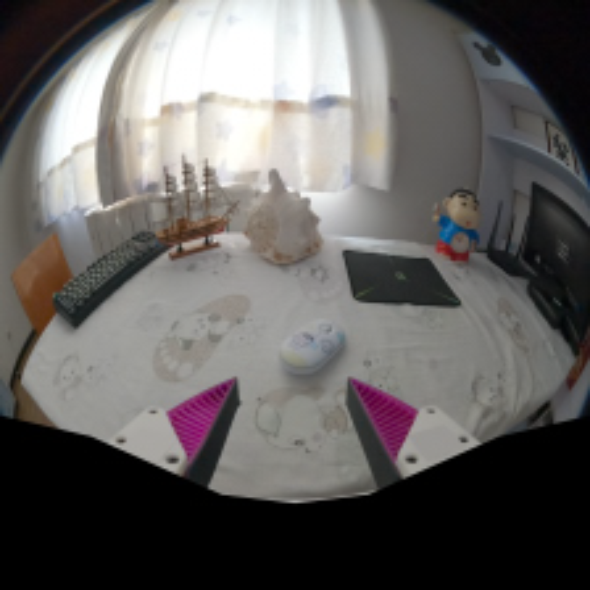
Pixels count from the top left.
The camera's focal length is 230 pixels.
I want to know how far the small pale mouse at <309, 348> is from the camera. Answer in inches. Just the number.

10.8

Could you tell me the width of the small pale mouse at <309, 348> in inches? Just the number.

2.1

